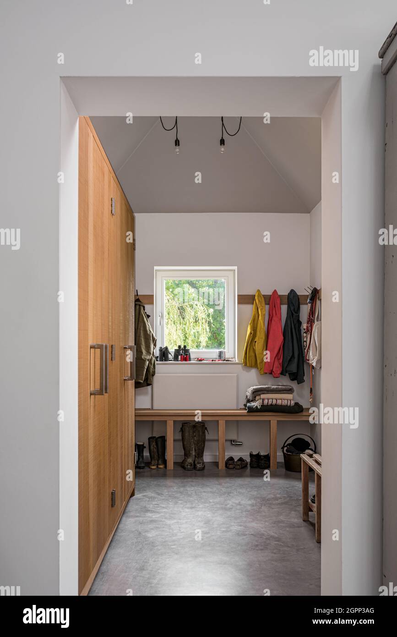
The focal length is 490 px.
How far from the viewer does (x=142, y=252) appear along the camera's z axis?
208 inches

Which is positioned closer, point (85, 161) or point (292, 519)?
point (85, 161)

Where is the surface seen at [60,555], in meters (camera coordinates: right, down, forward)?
(-0.43, 0.74, 1.54)

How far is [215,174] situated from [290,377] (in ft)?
7.28

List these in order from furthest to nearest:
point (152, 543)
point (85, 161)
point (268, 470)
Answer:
1. point (268, 470)
2. point (152, 543)
3. point (85, 161)

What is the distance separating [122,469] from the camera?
3457 millimetres

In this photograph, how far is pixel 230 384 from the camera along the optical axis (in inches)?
202

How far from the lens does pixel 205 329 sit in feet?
17.8

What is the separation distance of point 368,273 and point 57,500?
1208mm

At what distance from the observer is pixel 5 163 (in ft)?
5.07

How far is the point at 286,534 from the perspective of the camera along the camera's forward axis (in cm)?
322

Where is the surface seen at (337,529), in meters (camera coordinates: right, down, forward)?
(0.45, 0.68, 1.60)

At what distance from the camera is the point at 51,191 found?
5.08 ft

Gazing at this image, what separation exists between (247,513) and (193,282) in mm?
2624

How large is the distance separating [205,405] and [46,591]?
363cm

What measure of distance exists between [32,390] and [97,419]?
1.00m

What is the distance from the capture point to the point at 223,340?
5.44 m

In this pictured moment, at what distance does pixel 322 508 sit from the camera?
181cm

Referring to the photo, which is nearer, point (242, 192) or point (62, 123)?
point (62, 123)

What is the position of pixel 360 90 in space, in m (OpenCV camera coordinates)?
(0.52, -0.73, 1.58)

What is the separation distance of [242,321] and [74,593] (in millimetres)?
3787
